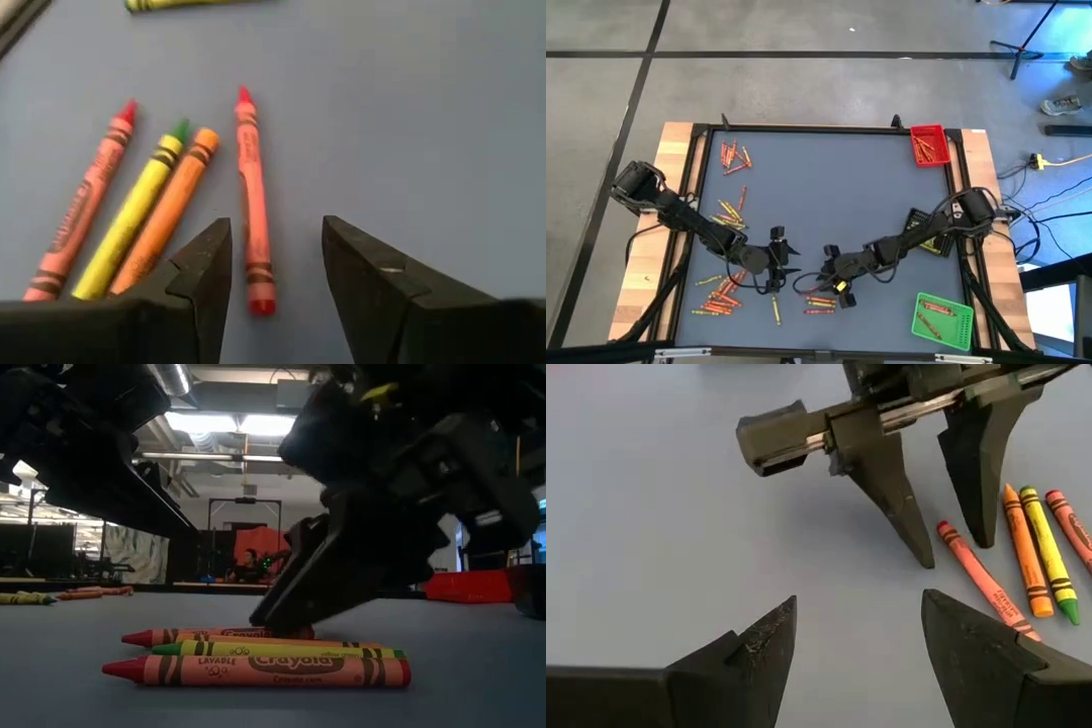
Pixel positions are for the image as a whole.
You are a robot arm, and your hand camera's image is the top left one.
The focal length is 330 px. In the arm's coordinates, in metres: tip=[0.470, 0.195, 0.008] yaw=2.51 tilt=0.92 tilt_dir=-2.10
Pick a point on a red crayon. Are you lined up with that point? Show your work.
Red crayon: at (251, 202)
Where the gripper would land if lowered vertically: (278, 242)
Error right in the picture ≈ -0.009 m
Error up in the picture ≈ 0.011 m
Picture right, in the arm's axes = (cos(yaw), sin(yaw)) = (cos(2.51), sin(2.51)) = (-0.807, 0.590)
Picture up, in the arm's axes = (-sin(yaw), cos(yaw)) = (-0.590, -0.807)
Move = error right × picture right + error up × picture up = -0.009 × (-0.807, 0.590) + 0.011 × (-0.590, -0.807) = (0.001, -0.014) m
Target = tip + move = (0.470, 0.195) + (0.001, -0.014) = (0.471, 0.181) m
Length of the move = √(0.001² + (-0.014)²) = 0.014 m
Lined up (within 0.02 m)? 0.014 < 0.02, so yes
